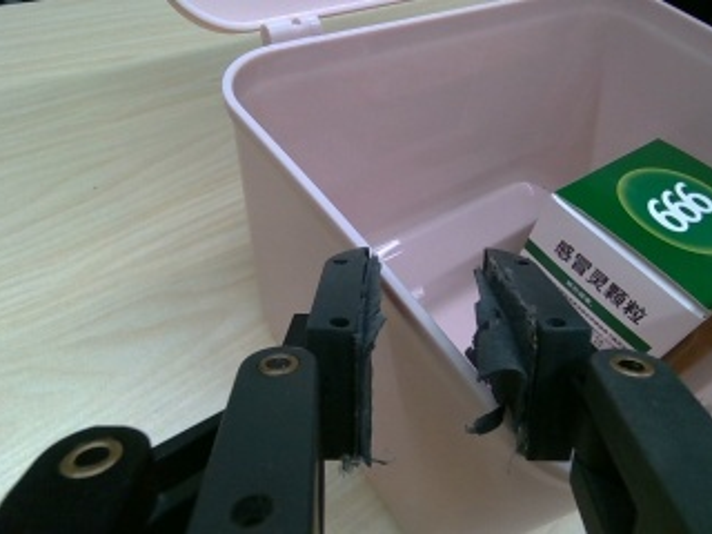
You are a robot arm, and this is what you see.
- Please identify which of the spot at x=704, y=348 and the spot at x=472, y=388 is nearest the camera.
- the spot at x=472, y=388
- Where along the depth axis is the spot at x=568, y=426, counting from the camera? Measure in m. Round it.
- about 0.07 m
- In terms of distance from the camera, does the spot at x=312, y=125 exceed the spot at x=497, y=310? Reply YES or NO.
- YES
- Now find how far the spot at x=497, y=310 is from the spot at x=406, y=139. Measure in m. Round it.
- about 0.15 m
- Camera distance of the spot at x=552, y=339? Measure in m. Round it.
- about 0.07 m
- For the log: distance between the spot at x=472, y=388 and the spot at x=704, y=348? Measure in m. Round it.
- about 0.17 m
- Estimate how far the spot at x=568, y=426 lies from the spot at x=312, y=125 in the physical scene. Measure in m. Round it.
- about 0.15 m
